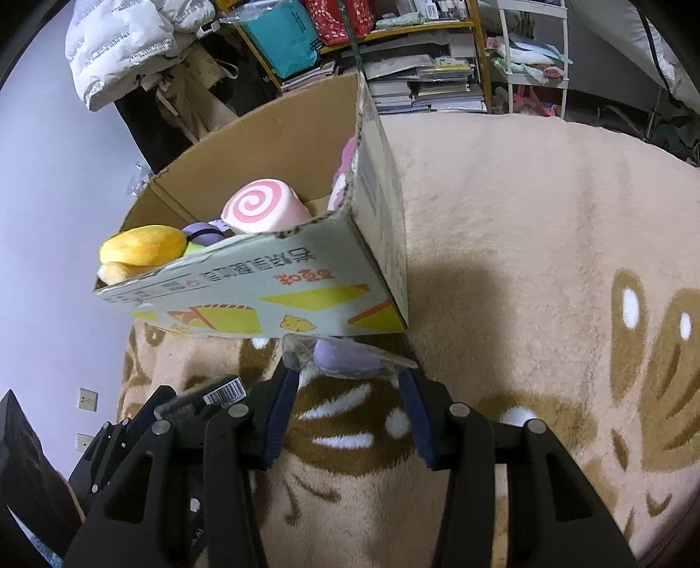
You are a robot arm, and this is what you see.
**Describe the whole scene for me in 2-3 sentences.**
An open cardboard box with colorful soft items inside sits on a beige and brown patterned fleece blanket, with a dark gripper reaching in from the bottom of the view. Behind it are shelves with stacked papers or books and bags, plus a white rack on the right. A pale wall with outlets is on the left, and a white puffy item with dark print hangs near the top left.

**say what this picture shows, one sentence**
A black two-fingered gripper holds a clear plastic package with something pale purple in it, in front of an open cardboard box of soft toys on a fuzzy blanket.

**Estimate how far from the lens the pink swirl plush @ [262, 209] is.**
That's 18.8cm.

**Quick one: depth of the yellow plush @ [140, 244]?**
14.7cm, roughly.

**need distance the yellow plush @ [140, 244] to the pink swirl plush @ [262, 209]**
9.7cm

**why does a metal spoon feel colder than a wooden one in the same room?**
Metal conducts heat away from your hand faster than wood does.

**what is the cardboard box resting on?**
a beige and brown fuzzy blanket

